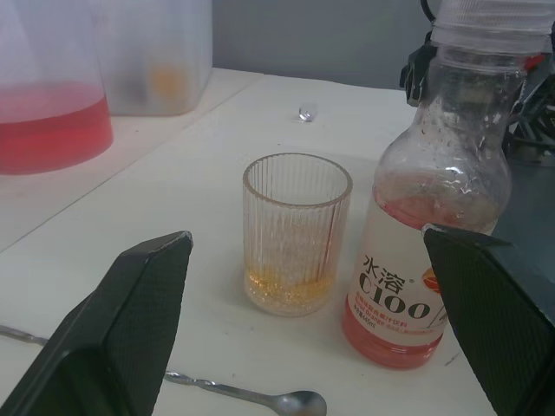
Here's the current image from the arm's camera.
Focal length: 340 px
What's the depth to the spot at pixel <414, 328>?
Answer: Approximately 19.1 centimetres
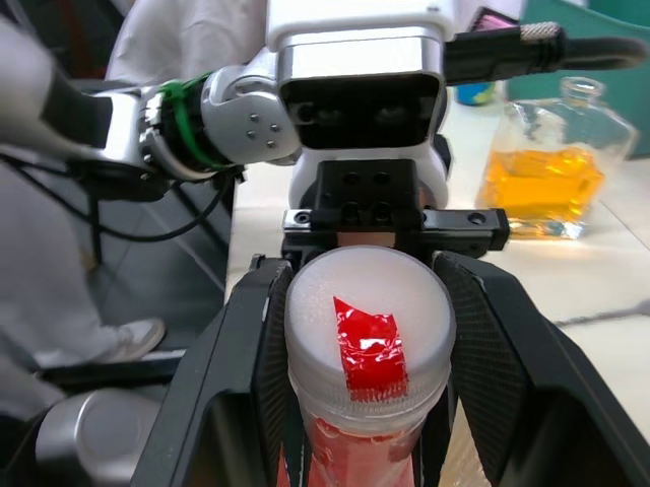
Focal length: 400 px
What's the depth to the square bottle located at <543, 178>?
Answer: Approximately 34.0 centimetres
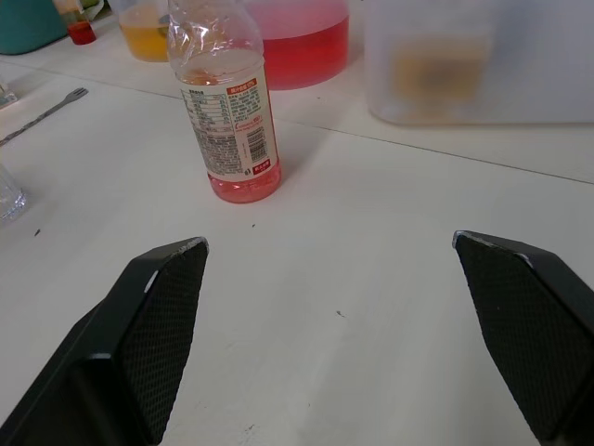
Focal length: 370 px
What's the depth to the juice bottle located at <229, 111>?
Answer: Approximately 24.6 centimetres
